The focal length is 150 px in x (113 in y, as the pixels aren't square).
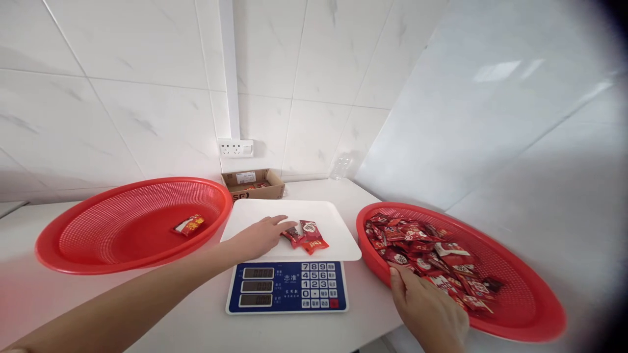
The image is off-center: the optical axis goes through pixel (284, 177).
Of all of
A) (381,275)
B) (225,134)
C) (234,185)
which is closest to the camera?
(381,275)

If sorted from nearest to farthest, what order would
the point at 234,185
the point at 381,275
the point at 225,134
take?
the point at 381,275
the point at 225,134
the point at 234,185

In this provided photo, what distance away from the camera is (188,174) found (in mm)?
584

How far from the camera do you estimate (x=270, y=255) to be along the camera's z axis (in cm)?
31.8

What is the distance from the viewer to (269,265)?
315mm

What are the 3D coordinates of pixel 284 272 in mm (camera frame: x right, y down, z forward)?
(0, 255, 313)

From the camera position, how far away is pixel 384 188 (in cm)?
71.8

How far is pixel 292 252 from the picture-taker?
0.32 metres

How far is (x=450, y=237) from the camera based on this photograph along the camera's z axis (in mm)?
444

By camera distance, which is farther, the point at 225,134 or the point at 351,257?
the point at 225,134

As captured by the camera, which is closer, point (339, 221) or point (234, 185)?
point (339, 221)

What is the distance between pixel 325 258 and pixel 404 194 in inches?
20.64

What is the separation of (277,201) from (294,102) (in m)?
0.44

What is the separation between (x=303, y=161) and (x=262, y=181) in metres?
0.22

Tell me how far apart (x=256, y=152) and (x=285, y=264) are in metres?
0.48

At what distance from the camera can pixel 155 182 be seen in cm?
47.1

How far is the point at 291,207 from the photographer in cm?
45.9

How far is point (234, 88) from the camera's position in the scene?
431 millimetres

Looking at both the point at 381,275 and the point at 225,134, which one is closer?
the point at 381,275

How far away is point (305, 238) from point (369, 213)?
0.810 ft

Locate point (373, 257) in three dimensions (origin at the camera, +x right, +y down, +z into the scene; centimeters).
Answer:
(18.6, 22.2, 32.3)

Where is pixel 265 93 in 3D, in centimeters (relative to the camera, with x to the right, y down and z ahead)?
(-5.9, -34.2, 47.4)

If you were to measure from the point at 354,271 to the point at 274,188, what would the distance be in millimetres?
372
